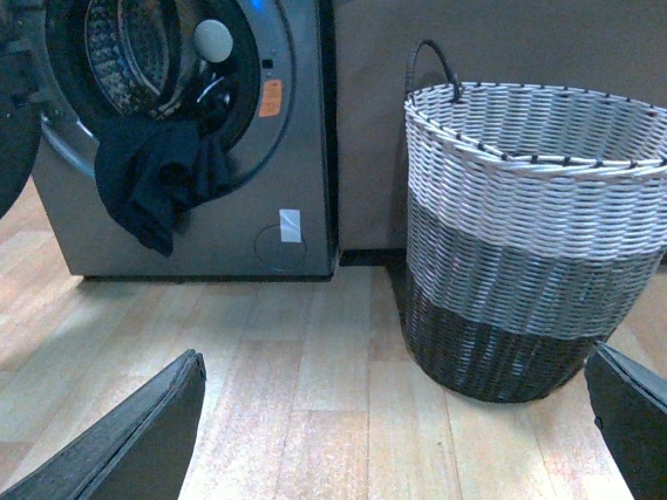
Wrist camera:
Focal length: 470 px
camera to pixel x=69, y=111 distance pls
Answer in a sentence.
Looking through the camera, pixel x=69, y=111 is about 33.5 in away.
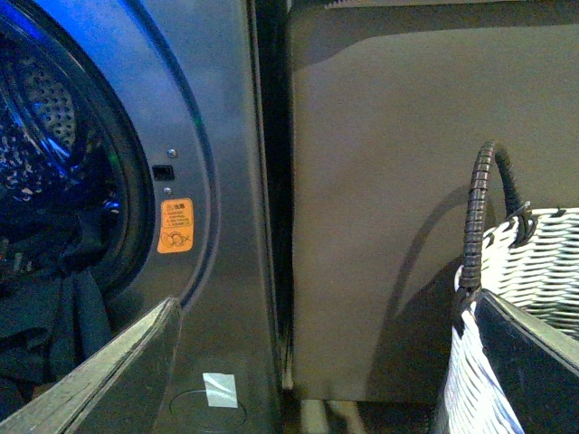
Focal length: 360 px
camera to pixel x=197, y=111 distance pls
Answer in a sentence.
Looking through the camera, pixel x=197, y=111 is about 11.4 in away.
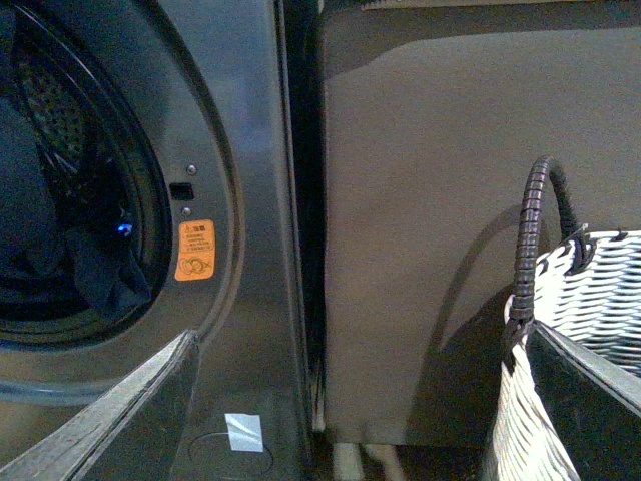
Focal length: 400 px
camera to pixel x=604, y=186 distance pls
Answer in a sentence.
Looking through the camera, pixel x=604, y=186 is about 12.4 in away.
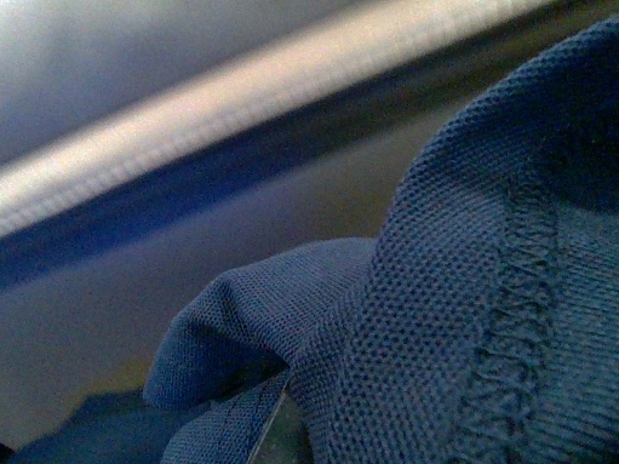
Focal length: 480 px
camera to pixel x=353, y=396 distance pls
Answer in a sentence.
Looking through the camera, pixel x=353, y=396 is about 2.4 in away.
